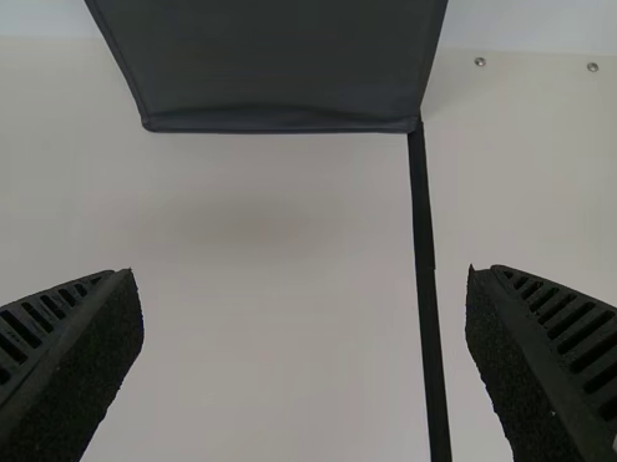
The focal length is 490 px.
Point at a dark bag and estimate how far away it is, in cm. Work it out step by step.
Pixel: (282, 64)
Edge pixels: (106, 42), (438, 42)
Size in pixels = 438 - 106 = 332 px
Physical size ≈ 29.1 cm
Depth = focal length × physical size / size in pixels = 490 × 29.1 / 332 = 42.9 cm
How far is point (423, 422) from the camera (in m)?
0.411
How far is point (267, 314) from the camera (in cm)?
44.5
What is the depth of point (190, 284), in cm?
45.4
